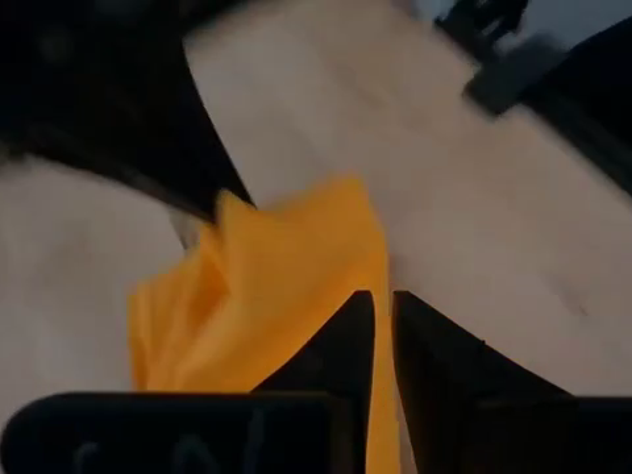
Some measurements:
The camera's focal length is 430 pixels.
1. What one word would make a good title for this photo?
Fabric
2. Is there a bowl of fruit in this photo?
No, there is no bowl of fruit in view.
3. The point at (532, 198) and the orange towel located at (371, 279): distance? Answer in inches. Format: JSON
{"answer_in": 4}
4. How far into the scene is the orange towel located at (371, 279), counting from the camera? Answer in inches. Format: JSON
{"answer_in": 8}
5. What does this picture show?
A close, blurry view from a gripper shows a crumpled piece of cloth on or above a pale surface, with dark mechanical parts around the edges.
